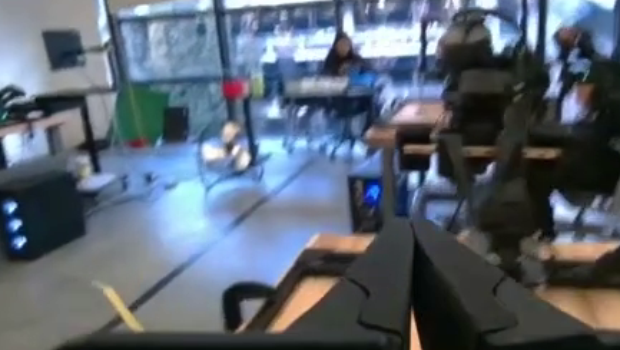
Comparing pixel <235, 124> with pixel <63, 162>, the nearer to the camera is pixel <63, 162>.
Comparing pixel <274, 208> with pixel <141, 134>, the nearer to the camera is pixel <274, 208>.
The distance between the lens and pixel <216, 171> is 448 cm.
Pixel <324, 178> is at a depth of 435 cm.
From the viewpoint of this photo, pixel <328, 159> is 482 cm away.
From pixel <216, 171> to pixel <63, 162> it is 126 cm.
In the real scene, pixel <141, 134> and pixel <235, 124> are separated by 128 cm, point to point.
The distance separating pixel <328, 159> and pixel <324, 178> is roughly 51 cm.
